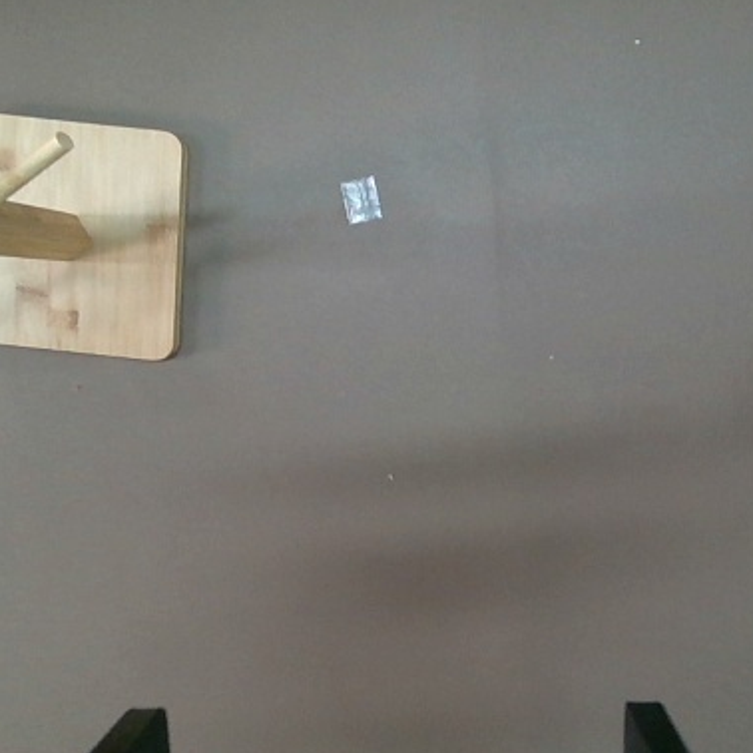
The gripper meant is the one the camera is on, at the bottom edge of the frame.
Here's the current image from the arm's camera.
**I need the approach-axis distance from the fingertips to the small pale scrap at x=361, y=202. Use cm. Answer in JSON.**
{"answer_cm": 39.9}

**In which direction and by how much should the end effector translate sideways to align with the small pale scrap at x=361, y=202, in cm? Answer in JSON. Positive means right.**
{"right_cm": -5.4}

